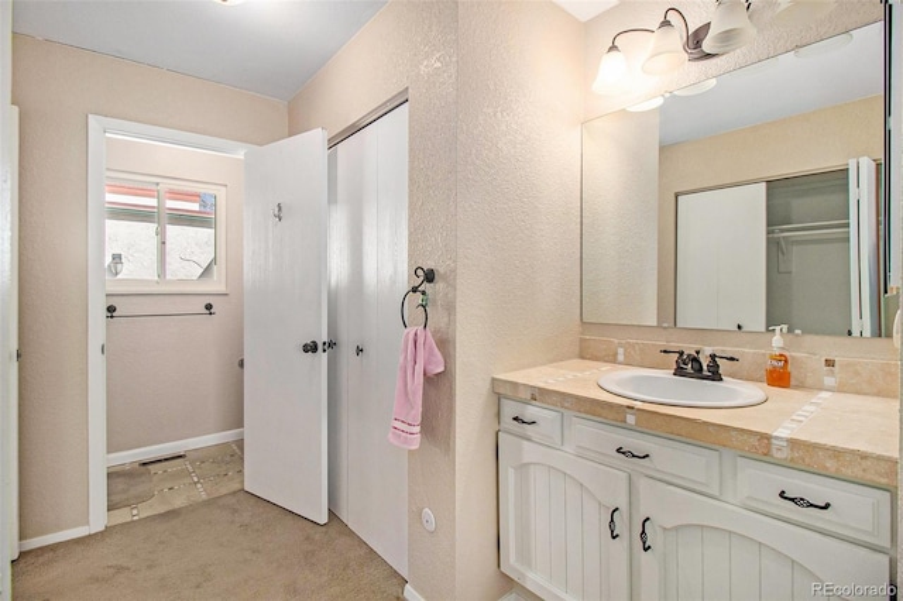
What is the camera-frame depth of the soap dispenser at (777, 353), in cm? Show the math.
Edge pixels: (778, 325), (777, 387)
Physical span across the line of sight ≈ 20.7 cm
Span in pixels = √((778 - 777)² + (387 - 325)²) = 62 px
Focal length ≈ 440 px
Distance = focal length · physical span / span in pixels = 440 · 20.7 / 62 = 146.9 cm
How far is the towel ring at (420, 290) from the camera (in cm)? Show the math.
Edge pixels: (418, 265), (408, 328)
Physical span across the line of sight ≈ 24.1 cm
Span in pixels = √((418 - 408)² + (328 - 265)²) = 64 px
Distance = focal length · physical span / span in pixels = 440 · 24.1 / 64 = 165.7 cm
